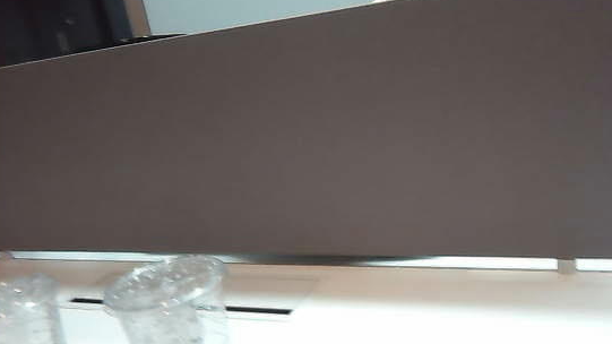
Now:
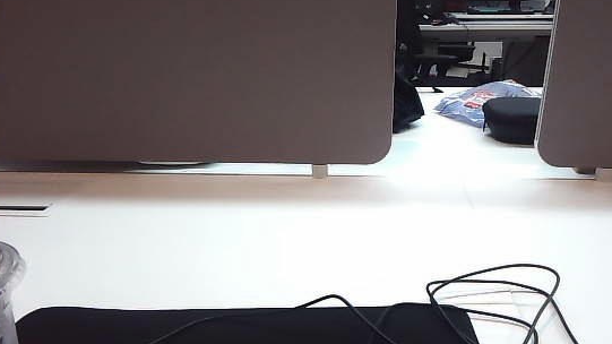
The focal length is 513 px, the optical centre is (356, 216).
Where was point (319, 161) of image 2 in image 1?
[567, 256]
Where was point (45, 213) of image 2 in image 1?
[290, 317]
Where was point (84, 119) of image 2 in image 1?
[318, 216]
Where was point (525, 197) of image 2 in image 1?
out of view
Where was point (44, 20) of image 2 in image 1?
[287, 128]
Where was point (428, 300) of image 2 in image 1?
out of view
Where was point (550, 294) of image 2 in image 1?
out of view
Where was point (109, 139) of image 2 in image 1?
[340, 234]
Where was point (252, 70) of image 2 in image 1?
[489, 161]
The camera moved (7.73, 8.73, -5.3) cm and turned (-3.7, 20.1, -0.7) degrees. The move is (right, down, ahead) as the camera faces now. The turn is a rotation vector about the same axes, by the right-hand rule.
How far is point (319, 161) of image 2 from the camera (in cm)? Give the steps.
Match in image 1: (567, 256)
Lens distortion: small
With the camera's turn undone = (567, 256) rotated by (3.7, -20.1, 0.7) degrees = (376, 222)
Parallax in y = 222 - 161 = 61 px
Pixels from centre = 222 - 216 = 6 px
Depth = (focal length × move down - pixels from centre × move ahead) / parallax = (513 × 8.73 - 6 × (-5.3)) / 61 = (4478.49 - (-31.8)) / 61 = 4510.29 / 61 = 73.9 cm
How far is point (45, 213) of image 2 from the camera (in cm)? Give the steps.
Match in image 1: (290, 317)
Lens distortion: small
With the camera's turn undone = (290, 317) rotated by (3.7, -20.1, 0.7) degrees = (90, 290)
Parallax in y = 290 - 213 = 77 px
Pixels from centre = 290 - 216 = 74 px
Depth = (focal length × move down - pixels from centre × move ahead) / parallax = (513 × 8.73 - 74 × (-5.3)) / 77 = (4478.49 - (-392.2)) / 77 = 4870.69 / 77 = 63.3 cm
